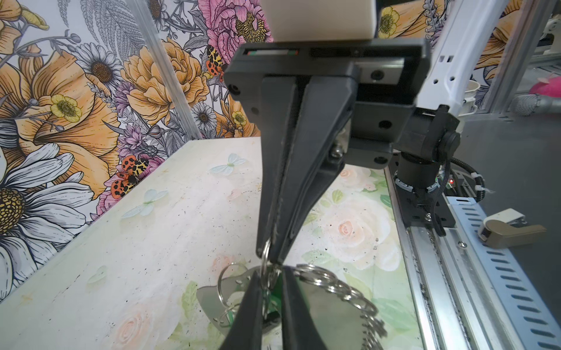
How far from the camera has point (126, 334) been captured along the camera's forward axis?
295 mm

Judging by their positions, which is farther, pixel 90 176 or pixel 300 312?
pixel 90 176

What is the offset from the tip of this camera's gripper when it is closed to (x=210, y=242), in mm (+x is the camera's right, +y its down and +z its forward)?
(-130, 88, 301)

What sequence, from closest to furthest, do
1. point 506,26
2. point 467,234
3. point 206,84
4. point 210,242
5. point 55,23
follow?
point 467,234 → point 210,242 → point 506,26 → point 55,23 → point 206,84

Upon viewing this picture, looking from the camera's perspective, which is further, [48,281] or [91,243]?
[91,243]

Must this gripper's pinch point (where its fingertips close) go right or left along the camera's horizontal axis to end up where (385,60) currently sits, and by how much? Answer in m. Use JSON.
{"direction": "right", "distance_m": 0.051}

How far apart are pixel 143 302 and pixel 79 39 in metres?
0.662

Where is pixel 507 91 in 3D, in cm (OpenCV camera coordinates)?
(59.4, -18.4, 50.0)

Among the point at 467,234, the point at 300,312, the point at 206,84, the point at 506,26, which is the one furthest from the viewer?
the point at 206,84

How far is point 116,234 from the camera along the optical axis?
47.5 cm

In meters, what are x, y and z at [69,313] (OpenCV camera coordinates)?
(-0.357, 0.235, 0.342)

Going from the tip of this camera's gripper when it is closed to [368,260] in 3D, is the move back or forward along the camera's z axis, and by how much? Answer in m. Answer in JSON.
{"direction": "forward", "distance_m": 0.211}

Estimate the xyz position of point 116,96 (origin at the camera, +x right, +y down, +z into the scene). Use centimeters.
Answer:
(-50.0, -21.4, 62.3)

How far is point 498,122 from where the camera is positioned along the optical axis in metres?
0.498

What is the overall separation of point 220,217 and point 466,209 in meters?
0.466

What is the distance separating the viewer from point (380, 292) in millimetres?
269

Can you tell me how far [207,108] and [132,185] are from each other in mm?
391

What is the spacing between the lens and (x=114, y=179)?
615mm

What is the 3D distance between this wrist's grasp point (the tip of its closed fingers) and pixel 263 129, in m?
0.070

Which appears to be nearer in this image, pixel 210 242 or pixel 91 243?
pixel 210 242

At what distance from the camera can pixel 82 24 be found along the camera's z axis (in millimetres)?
544

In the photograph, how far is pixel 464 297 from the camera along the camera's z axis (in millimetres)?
247

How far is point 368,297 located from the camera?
0.268 metres

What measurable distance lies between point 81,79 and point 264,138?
72.0 cm

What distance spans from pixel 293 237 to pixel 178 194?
1.774 ft

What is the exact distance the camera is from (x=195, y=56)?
723mm

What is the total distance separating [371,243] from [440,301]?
0.330 feet
